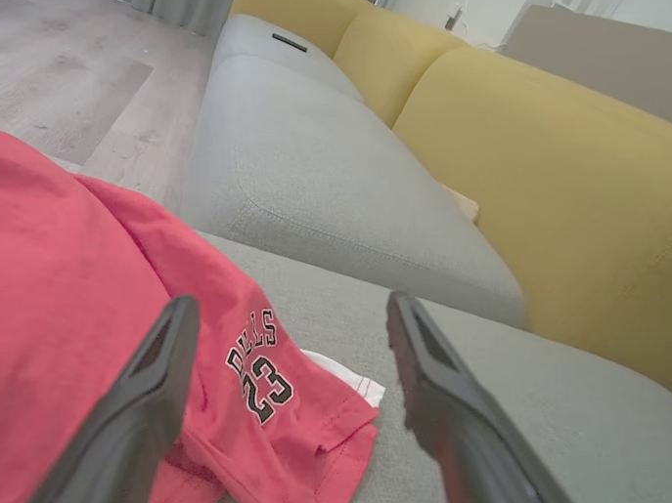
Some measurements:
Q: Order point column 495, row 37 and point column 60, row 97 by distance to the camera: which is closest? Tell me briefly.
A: Point column 60, row 97 is nearer the lens.
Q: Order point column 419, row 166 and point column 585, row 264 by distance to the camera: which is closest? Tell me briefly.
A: Point column 585, row 264 is nearer the lens.
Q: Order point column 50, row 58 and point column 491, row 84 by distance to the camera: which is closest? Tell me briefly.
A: Point column 491, row 84 is nearer the lens.
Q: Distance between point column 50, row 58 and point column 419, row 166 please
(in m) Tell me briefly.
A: I'd say 1.43 meters.
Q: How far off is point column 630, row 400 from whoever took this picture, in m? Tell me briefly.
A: Close to 0.56 meters.
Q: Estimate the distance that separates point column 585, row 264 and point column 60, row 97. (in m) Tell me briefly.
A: Just about 1.49 meters.
